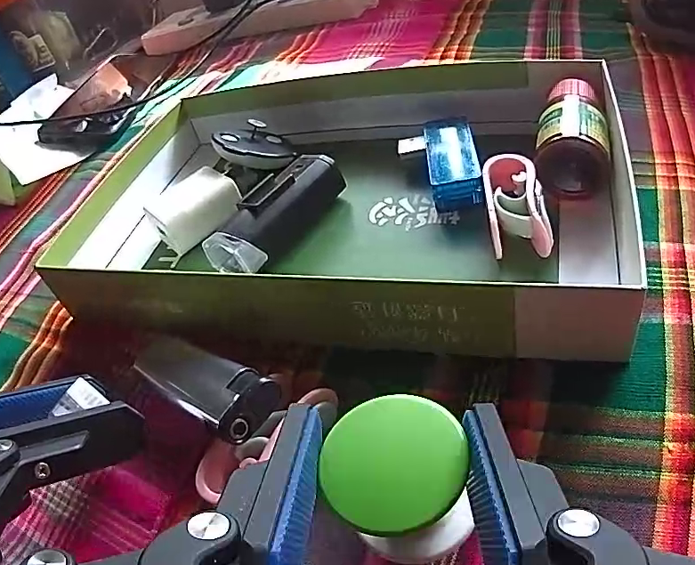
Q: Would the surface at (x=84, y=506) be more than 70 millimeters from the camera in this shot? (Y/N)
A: Y.
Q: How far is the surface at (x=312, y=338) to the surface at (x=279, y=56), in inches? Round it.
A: Approximately 12 inches.
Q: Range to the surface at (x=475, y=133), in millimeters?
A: Approximately 265 millimeters.
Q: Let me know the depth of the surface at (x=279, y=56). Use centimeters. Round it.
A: Approximately 42 centimeters.
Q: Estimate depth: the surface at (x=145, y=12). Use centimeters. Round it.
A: Approximately 69 centimeters.
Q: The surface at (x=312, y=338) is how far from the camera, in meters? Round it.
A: Approximately 0.19 meters.
